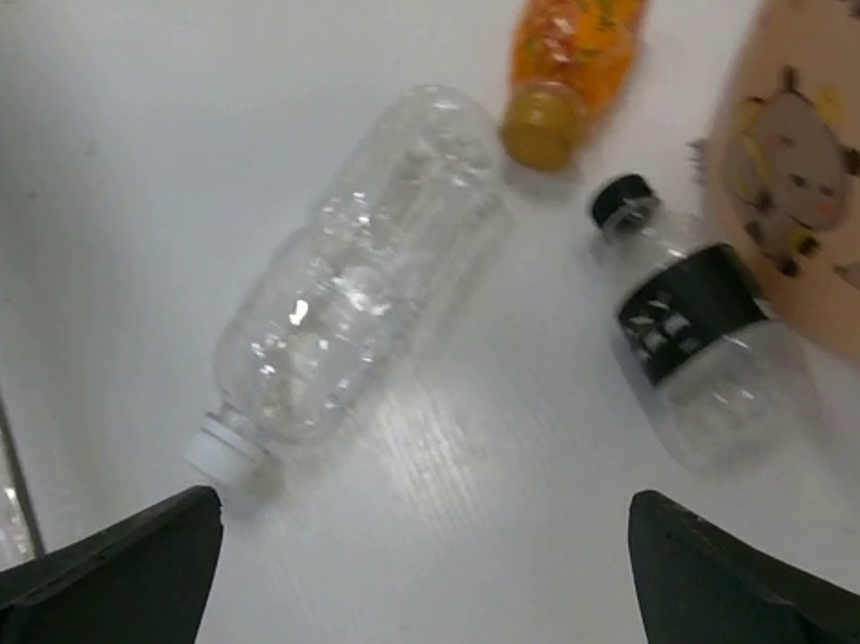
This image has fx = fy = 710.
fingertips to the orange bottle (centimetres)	28.5
